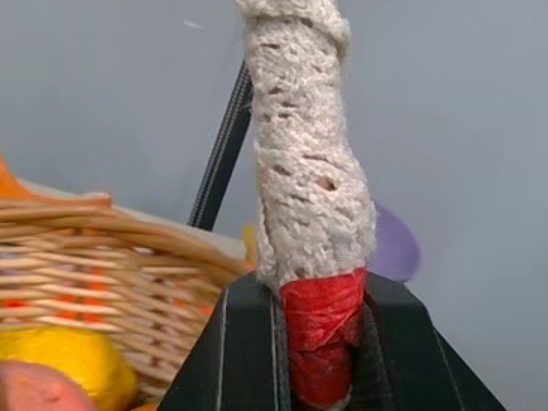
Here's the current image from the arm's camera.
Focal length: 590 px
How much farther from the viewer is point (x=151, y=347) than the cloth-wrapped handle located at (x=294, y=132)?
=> 16.4 centimetres
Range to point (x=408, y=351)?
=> 7.0 centimetres
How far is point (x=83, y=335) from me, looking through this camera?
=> 21.8 centimetres
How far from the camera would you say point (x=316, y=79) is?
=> 8.5 centimetres
